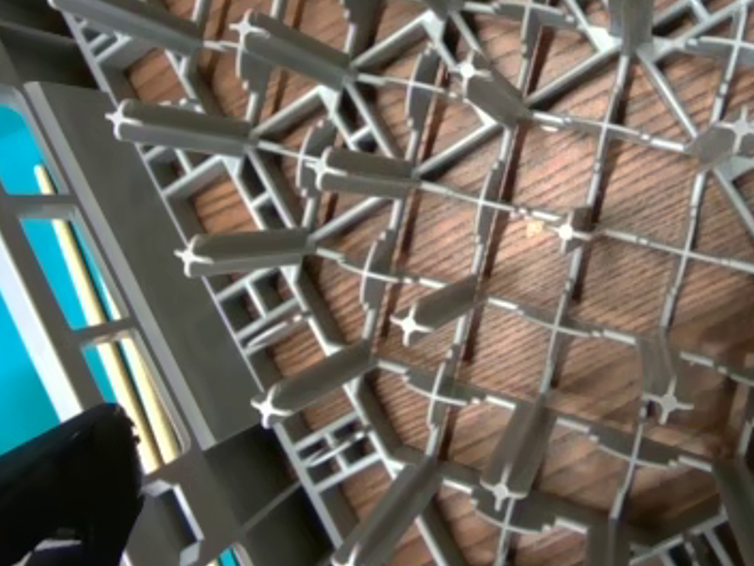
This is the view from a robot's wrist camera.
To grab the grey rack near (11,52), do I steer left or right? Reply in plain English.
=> To center on the grey rack near (11,52), the arm must translate left.
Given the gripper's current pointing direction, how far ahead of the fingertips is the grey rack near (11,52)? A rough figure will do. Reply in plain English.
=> The along-axis distance from the fingertips to the grey rack near (11,52) works out to 0.20 metres.
